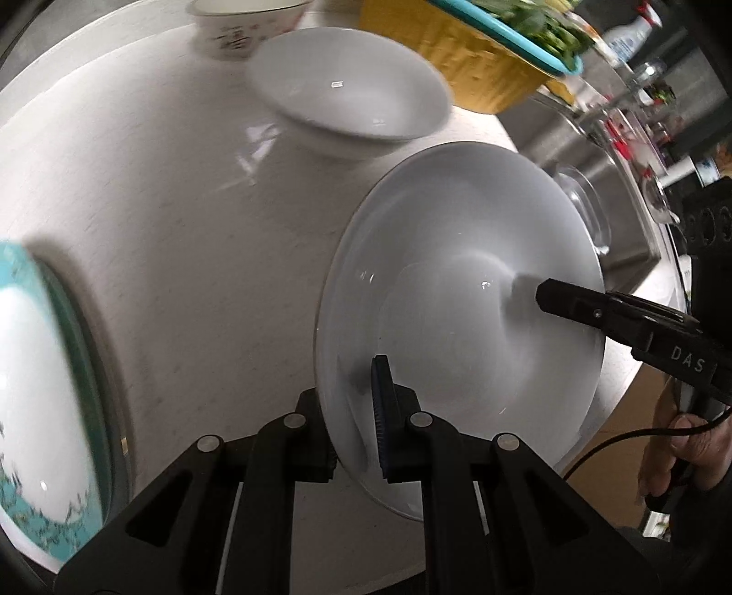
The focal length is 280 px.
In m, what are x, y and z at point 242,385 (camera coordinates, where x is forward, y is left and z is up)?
(0.107, 0.048, -0.037)

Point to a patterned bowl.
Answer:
[242, 27]

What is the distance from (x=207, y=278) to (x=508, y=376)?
0.500 ft

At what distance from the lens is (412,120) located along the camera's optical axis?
164 millimetres

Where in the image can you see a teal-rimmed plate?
[41,398]

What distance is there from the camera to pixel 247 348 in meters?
0.111

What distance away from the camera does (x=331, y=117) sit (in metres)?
0.148

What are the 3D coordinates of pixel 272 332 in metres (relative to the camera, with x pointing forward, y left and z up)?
(0.115, 0.036, -0.015)

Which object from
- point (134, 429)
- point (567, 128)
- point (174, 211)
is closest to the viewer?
point (134, 429)

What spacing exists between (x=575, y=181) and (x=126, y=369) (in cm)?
105.7

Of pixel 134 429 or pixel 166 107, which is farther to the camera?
pixel 166 107

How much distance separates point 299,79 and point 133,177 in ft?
0.409

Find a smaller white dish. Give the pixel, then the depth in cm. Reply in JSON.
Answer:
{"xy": [352, 100], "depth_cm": 15.6}

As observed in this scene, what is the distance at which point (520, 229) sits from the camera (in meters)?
0.127

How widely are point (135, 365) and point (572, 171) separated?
1.033 metres

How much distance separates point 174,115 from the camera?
0.121 meters

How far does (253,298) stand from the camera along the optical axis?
116 millimetres

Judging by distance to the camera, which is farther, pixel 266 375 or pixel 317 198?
pixel 317 198

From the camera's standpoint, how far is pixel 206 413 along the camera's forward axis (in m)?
0.100

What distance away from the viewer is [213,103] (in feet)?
0.426
